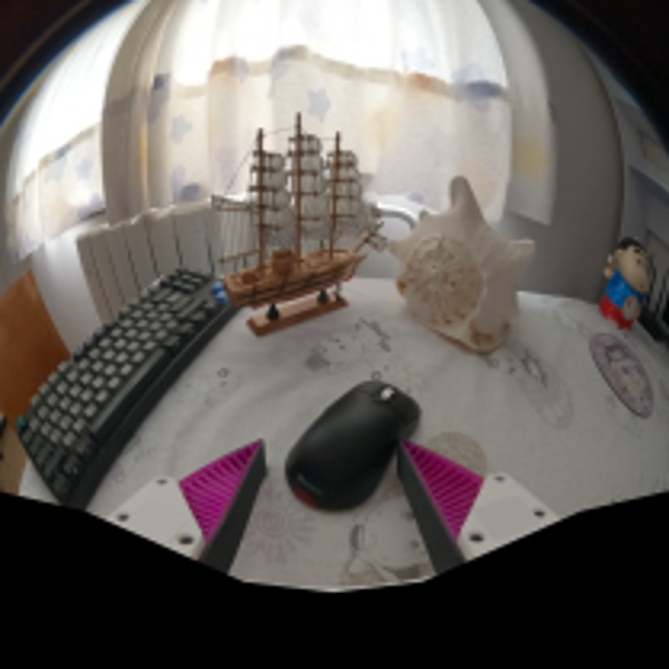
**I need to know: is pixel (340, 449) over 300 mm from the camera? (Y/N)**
N

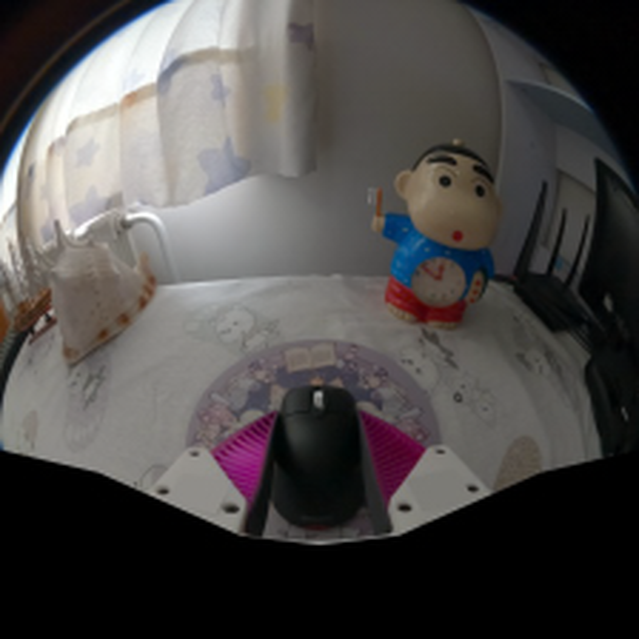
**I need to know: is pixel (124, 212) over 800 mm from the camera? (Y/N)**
N

